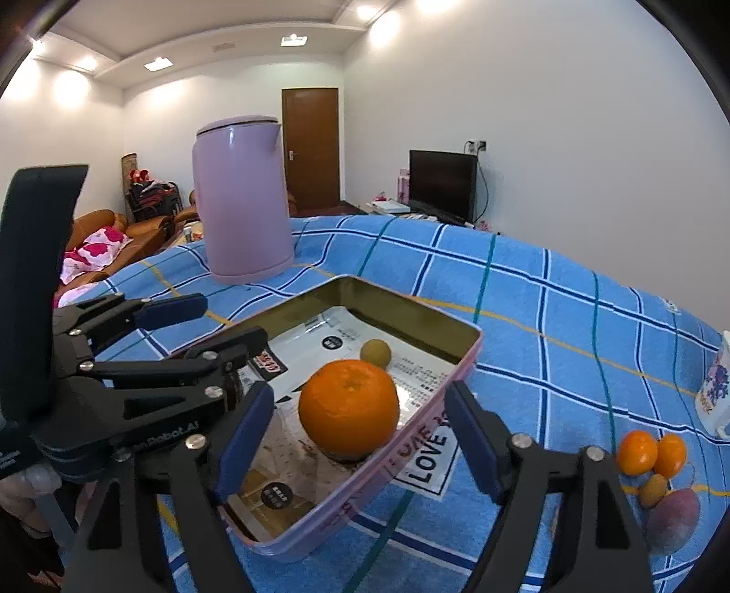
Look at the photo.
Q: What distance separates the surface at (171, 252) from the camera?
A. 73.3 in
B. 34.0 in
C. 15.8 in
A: C. 15.8 in
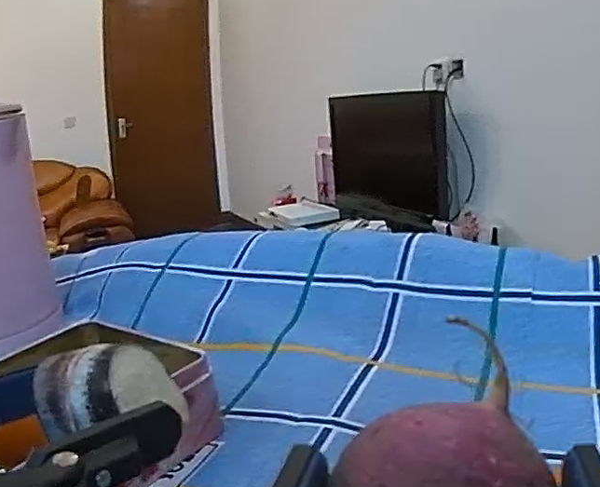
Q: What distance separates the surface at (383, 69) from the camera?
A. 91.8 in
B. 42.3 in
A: A. 91.8 in
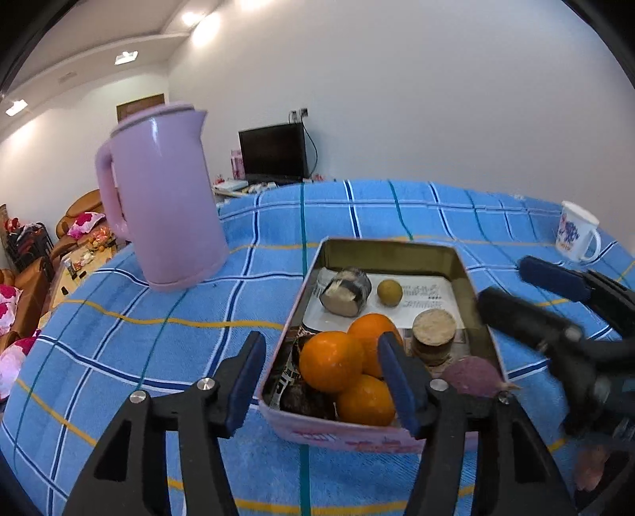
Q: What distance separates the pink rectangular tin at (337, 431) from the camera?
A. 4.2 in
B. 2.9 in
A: A. 4.2 in
